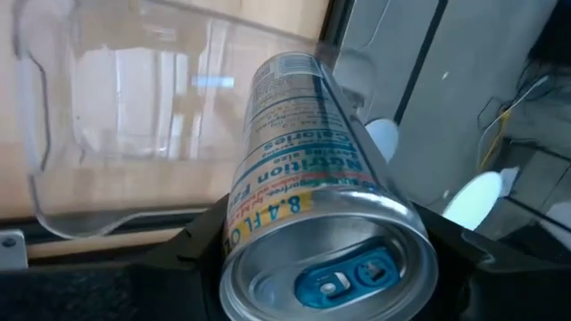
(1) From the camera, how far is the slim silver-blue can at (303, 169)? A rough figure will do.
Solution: Close to 7 centimeters.
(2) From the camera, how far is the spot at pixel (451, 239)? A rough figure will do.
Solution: Close to 7 centimeters.
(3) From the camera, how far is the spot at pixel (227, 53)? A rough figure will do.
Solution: Close to 30 centimeters.
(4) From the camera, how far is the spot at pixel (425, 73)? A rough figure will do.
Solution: Close to 173 centimeters.
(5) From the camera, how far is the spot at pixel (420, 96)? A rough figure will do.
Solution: Close to 181 centimeters.
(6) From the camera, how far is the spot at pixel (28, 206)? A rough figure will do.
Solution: Close to 29 centimeters.
